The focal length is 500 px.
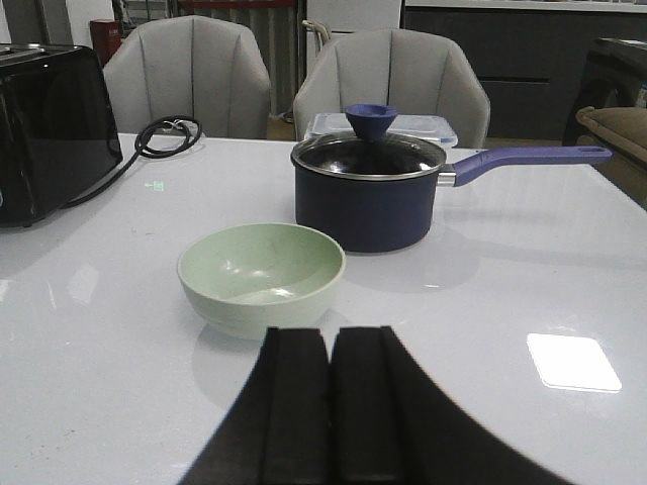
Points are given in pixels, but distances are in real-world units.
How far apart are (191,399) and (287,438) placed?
0.975 feet

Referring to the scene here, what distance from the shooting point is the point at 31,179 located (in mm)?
556

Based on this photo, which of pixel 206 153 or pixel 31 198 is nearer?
pixel 31 198

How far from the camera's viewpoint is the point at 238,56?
4.921 feet

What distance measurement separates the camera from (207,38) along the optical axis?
1542 millimetres

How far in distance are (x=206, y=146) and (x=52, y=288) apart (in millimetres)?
473

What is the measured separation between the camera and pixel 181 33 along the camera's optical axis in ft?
5.051

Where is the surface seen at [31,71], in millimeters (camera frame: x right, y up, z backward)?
(-319, 177, -556)

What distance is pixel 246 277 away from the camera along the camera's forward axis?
0.476 meters

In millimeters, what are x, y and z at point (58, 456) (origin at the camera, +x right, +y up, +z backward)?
(-160, -137, -306)

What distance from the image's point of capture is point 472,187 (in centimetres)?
73.2

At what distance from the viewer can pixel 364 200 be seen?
1.647 ft

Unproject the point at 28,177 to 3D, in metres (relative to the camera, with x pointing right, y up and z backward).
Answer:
(-0.321, 0.059, -0.553)

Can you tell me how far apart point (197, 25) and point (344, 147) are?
1.214 meters

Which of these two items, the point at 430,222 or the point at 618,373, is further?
the point at 430,222

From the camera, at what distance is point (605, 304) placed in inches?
18.27

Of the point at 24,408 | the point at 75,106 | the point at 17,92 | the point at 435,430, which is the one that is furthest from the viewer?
the point at 75,106

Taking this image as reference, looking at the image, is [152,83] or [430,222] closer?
[430,222]

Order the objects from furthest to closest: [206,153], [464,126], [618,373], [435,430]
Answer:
1. [464,126]
2. [206,153]
3. [618,373]
4. [435,430]

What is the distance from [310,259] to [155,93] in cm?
128.4

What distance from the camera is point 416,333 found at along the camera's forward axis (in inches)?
16.46

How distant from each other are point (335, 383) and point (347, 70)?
1.322 metres

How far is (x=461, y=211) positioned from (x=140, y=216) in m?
0.409
